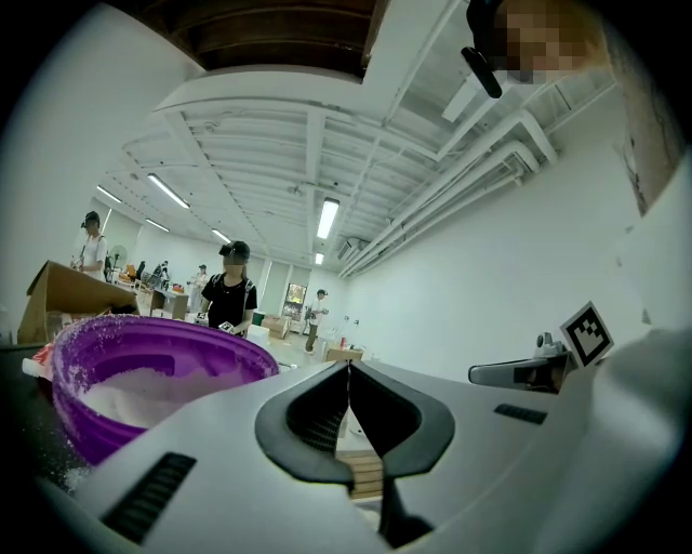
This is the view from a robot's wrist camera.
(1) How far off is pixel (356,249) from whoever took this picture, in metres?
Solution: ~3.485 metres
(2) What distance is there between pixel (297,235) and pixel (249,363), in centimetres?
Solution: ~416.1 centimetres
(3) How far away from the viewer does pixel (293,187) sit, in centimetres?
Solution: ~171.8 centimetres
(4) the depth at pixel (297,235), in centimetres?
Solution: ~396.5 centimetres
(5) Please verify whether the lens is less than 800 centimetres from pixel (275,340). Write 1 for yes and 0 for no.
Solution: 1
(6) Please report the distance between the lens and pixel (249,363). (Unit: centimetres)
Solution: ~15.0 centimetres
